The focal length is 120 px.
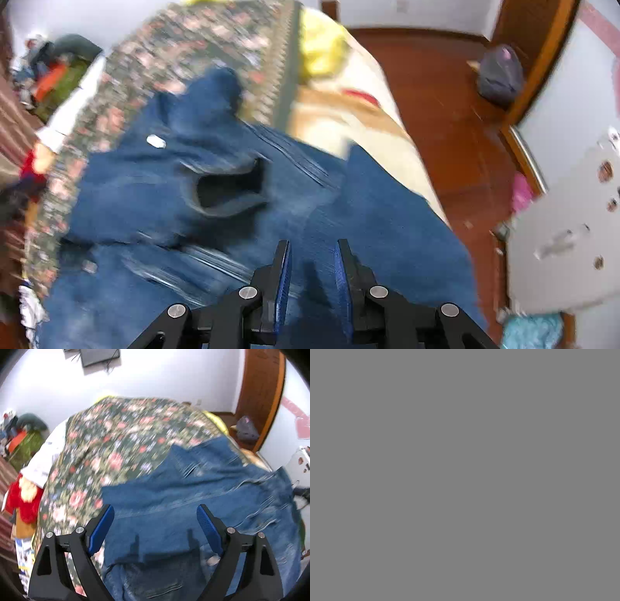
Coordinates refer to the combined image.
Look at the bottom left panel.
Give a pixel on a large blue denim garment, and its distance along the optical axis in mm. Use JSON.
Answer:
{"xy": [193, 496], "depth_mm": 245}

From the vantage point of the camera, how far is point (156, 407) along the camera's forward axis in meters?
0.55

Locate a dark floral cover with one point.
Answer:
(116, 436)

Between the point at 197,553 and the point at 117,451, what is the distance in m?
0.35

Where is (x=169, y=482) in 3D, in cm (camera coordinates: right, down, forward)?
(3.3, 2.1, 27.9)

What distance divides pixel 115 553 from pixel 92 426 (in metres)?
0.52

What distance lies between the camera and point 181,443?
0.36 meters

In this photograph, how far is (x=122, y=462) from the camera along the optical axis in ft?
1.15

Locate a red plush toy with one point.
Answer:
(25, 501)

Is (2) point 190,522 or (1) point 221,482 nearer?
(2) point 190,522

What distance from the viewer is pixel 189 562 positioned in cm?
16.0

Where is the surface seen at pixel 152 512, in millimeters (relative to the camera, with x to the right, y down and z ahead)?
(-6, 82, 243)

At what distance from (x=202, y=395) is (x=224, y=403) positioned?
1.837 feet

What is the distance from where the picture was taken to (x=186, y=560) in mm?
166

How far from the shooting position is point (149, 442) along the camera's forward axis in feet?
1.18

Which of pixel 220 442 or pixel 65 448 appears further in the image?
pixel 65 448

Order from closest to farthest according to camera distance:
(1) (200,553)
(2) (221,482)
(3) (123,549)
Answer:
1. (1) (200,553)
2. (3) (123,549)
3. (2) (221,482)

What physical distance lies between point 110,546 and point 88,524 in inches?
6.95

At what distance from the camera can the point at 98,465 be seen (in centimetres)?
35.1

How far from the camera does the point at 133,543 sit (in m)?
0.20
